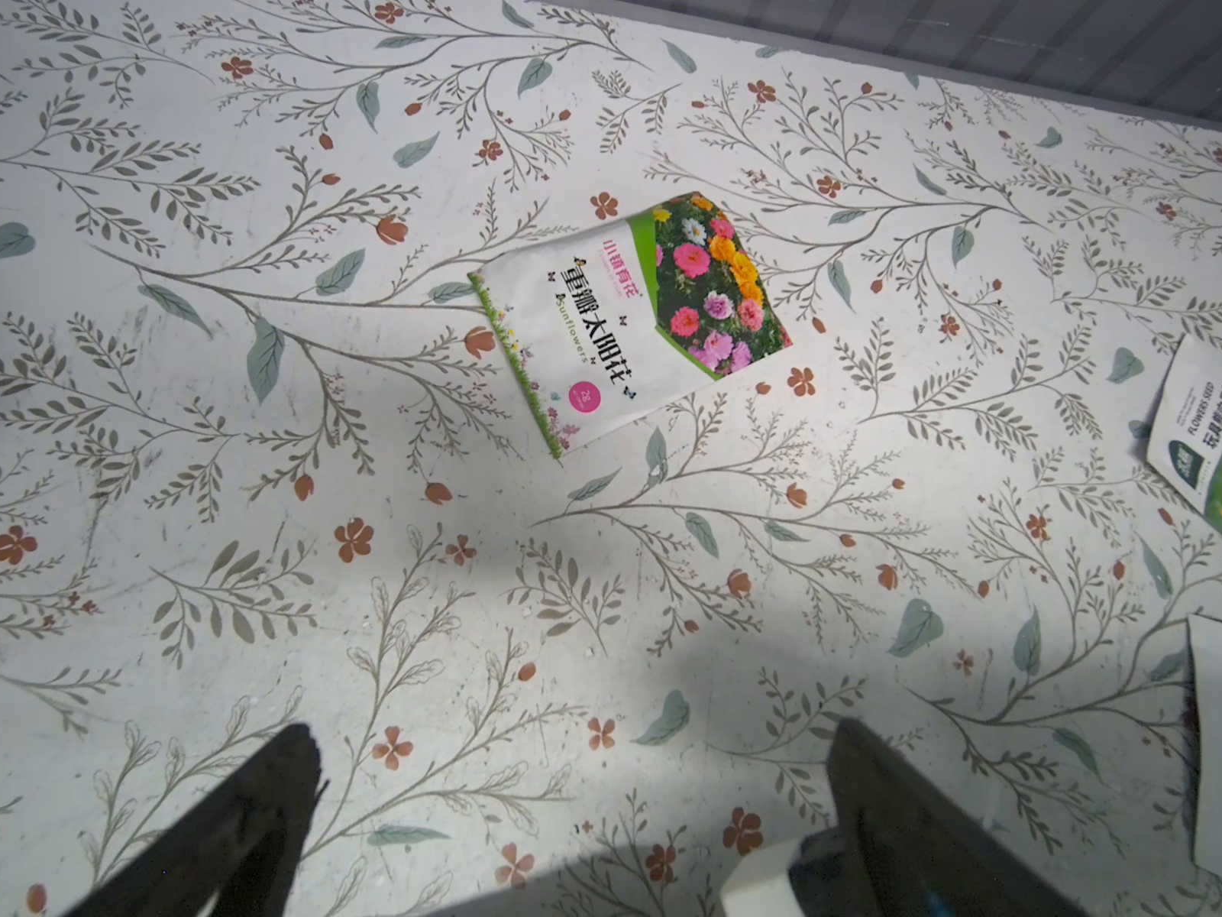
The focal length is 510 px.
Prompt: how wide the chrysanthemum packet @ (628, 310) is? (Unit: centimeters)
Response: 10.0 centimeters

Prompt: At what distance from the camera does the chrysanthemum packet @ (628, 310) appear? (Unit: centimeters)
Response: 27.2 centimeters

